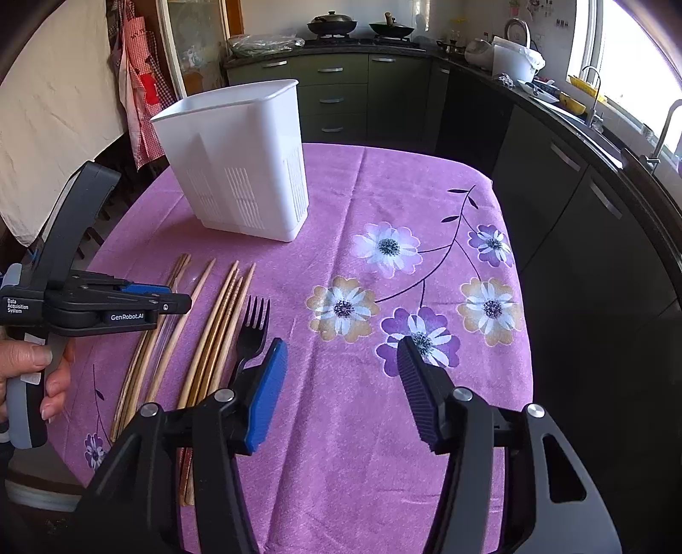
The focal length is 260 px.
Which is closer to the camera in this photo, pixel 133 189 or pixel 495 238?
pixel 495 238

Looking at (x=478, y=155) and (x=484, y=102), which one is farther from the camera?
(x=478, y=155)

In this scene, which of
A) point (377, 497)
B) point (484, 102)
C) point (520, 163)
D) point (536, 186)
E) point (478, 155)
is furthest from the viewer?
point (478, 155)

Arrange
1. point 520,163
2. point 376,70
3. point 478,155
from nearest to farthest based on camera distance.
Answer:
1. point 520,163
2. point 478,155
3. point 376,70

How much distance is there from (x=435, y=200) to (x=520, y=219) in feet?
2.259

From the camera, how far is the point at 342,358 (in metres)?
0.205

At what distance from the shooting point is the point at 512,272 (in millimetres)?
244

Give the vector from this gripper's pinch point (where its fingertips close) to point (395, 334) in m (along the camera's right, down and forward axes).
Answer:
(0.046, 0.008, 0.085)

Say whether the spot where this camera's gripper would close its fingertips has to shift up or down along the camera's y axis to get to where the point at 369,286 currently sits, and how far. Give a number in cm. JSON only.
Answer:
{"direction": "up", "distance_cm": 3.2}

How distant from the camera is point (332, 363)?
203mm

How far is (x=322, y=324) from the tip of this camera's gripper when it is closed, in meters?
0.095

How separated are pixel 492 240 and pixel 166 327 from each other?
37.0 cm

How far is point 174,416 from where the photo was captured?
0.067 metres

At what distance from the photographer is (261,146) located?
0.176m

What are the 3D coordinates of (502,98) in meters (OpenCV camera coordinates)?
(0.614, -0.688, 0.660)

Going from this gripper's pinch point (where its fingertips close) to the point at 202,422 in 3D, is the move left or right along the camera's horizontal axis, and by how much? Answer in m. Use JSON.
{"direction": "left", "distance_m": 0.041}

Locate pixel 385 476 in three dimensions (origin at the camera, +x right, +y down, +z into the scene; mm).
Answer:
(34, 142, 150)

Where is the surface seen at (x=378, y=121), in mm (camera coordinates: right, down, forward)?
(270, -1081, 1525)

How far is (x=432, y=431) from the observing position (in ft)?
0.222

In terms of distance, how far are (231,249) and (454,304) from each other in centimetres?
23.9

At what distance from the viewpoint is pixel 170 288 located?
0.803ft

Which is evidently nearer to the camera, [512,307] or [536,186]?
[512,307]

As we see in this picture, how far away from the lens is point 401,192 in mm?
322

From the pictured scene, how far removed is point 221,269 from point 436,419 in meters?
0.252

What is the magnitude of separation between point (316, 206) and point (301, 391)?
21.2cm

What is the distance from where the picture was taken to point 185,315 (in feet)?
0.748

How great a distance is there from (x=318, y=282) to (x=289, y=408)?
11.8 centimetres
